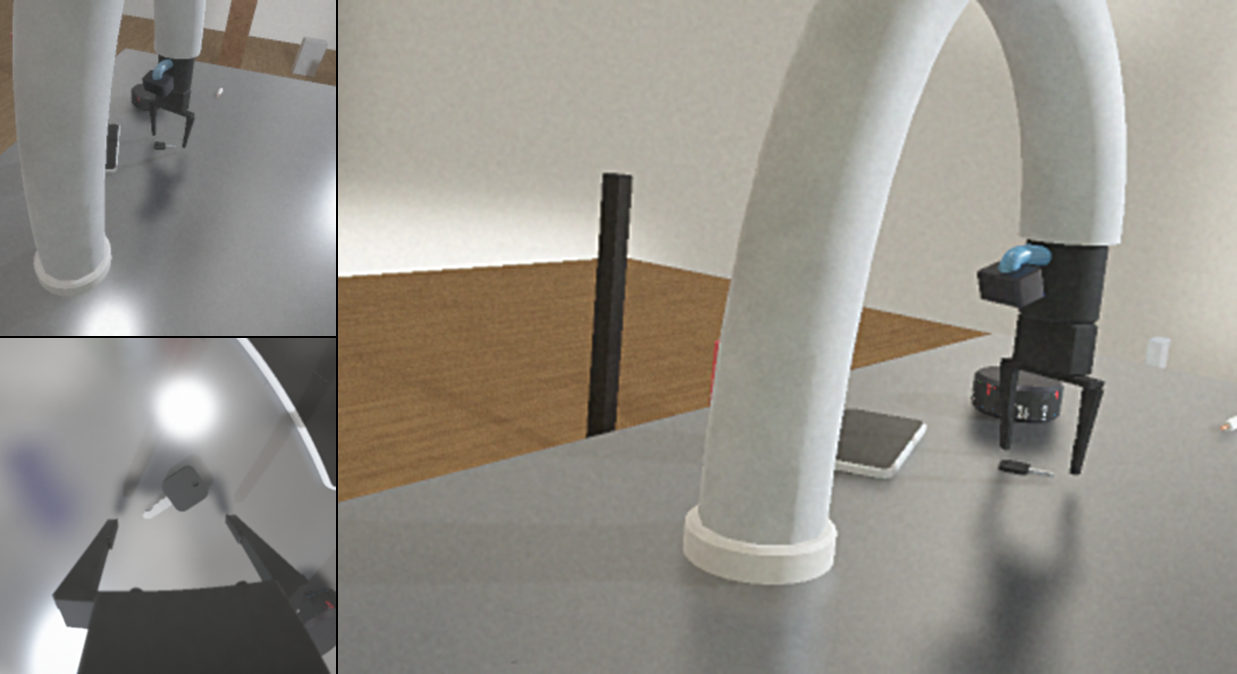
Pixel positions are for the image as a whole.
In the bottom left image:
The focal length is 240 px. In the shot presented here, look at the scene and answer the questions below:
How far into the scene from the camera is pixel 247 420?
0.13m

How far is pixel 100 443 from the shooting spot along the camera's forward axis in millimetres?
133

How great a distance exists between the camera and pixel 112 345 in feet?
0.37

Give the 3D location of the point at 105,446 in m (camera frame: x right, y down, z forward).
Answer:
(-0.037, -0.035, 0.134)

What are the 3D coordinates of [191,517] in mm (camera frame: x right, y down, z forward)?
(15, 8, 152)

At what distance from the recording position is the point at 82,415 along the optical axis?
0.414 feet

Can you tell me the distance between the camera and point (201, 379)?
12.1 centimetres

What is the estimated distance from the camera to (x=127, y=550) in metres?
0.16

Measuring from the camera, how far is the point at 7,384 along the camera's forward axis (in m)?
0.12

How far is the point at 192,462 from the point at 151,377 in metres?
0.06

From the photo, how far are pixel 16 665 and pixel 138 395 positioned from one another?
0.37 metres

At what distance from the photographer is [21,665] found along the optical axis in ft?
0.76

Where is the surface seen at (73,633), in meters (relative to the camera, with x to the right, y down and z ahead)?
(-0.091, 0.126, 0.196)

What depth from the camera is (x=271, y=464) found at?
0.14 m
